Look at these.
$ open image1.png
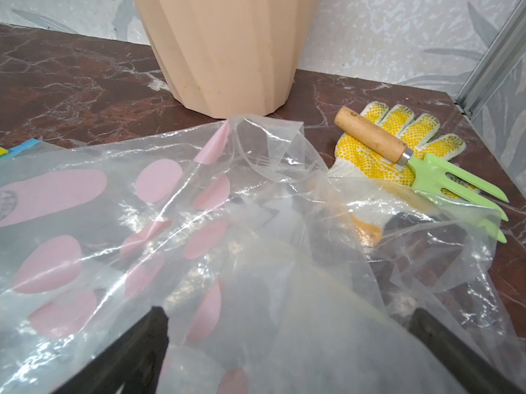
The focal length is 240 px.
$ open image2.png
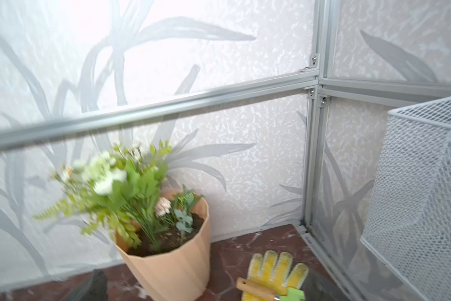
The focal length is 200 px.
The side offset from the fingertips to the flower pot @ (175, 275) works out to 2.2 inches left.
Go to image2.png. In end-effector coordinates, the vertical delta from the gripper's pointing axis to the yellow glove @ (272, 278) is 12.5 inches down.
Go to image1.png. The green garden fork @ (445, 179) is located 9.1 inches from the end effector's fingertips.
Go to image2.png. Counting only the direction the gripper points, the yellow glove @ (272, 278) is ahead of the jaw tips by 8.9 inches.
